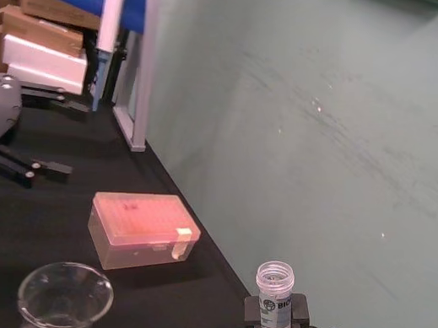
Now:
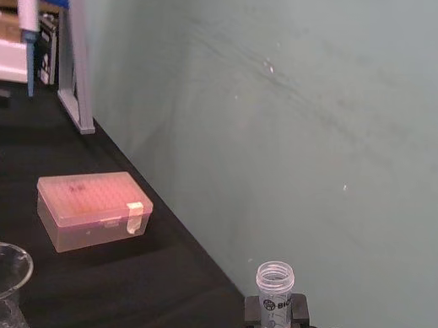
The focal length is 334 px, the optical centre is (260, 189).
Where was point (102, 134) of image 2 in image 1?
[151, 153]
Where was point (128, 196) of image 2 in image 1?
[177, 220]
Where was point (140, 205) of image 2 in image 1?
[189, 231]
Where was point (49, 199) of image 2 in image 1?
[104, 215]
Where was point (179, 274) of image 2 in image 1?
[218, 308]
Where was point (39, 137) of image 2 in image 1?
[94, 149]
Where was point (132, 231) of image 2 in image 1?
[175, 256]
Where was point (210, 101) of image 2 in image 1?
[252, 132]
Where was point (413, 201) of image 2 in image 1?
out of view
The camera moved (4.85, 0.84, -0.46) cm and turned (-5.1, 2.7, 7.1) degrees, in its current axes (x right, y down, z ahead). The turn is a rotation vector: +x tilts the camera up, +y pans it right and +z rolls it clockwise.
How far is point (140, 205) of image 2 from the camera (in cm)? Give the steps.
Match in image 1: (189, 231)
Lens distortion: small
Without the rotation = (189, 231) rotated by (5.1, -2.7, -7.1) degrees = (177, 211)
Shift in x = 177 - 140 = 37 px
Pixels from centre = 177 - 260 = -83 px
Depth = (focal length · move right - pixels from centre · move ahead) / shift = (334 · 4.85 - (-83) · (-0.46)) / 37 = (1619.9 - 38.18) / 37 = 1581.72 / 37 = 42.7 cm
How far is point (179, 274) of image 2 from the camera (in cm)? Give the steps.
Match in image 1: (218, 308)
Lens distortion: small
Without the rotation = (218, 308) rotated by (5.1, -2.7, -7.1) degrees = (216, 281)
Shift in x = 216 - 179 = 37 px
Pixels from centre = 216 - 260 = -44 px
Depth = (focal length · move right - pixels from centre · move ahead) / shift = (334 · 4.85 - (-44) · (-0.46)) / 37 = (1619.9 - 20.24) / 37 = 1599.66 / 37 = 43.2 cm
